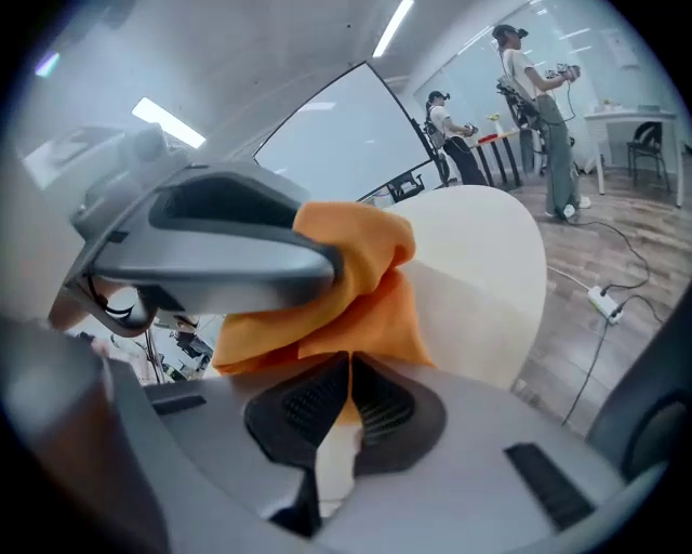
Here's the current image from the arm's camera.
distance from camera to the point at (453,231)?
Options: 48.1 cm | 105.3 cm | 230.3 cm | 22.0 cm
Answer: 22.0 cm
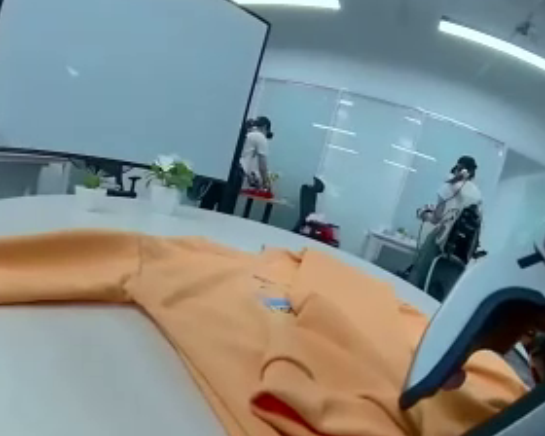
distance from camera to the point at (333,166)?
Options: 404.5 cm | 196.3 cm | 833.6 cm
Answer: 404.5 cm
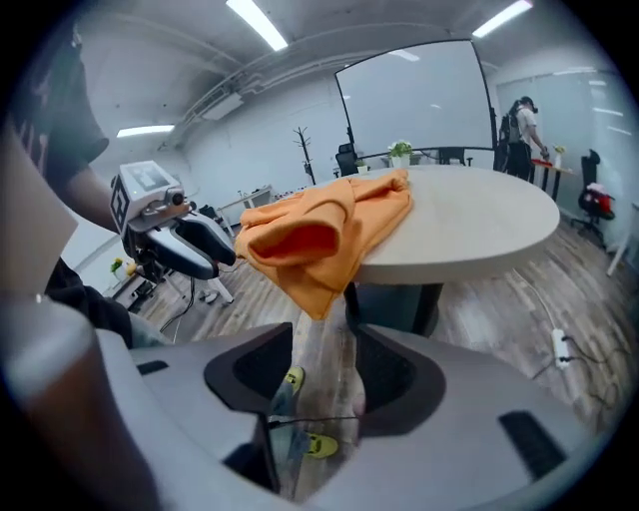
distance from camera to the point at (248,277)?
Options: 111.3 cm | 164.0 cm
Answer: 164.0 cm
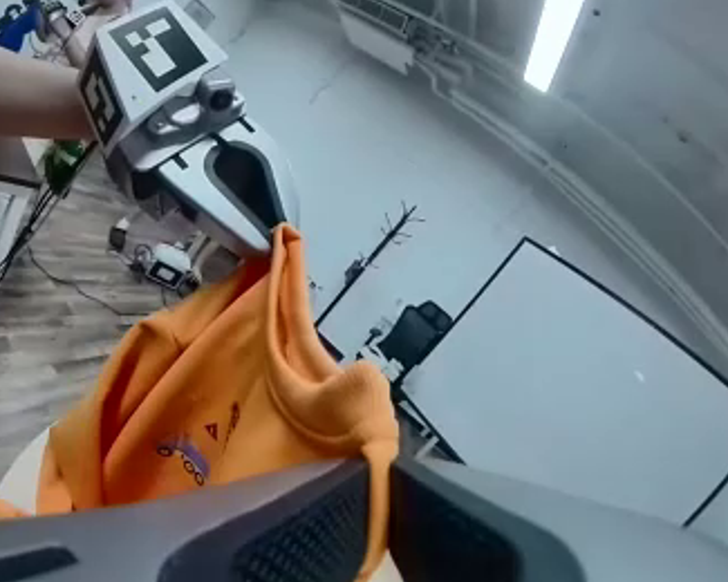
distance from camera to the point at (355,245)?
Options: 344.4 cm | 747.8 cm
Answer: 344.4 cm
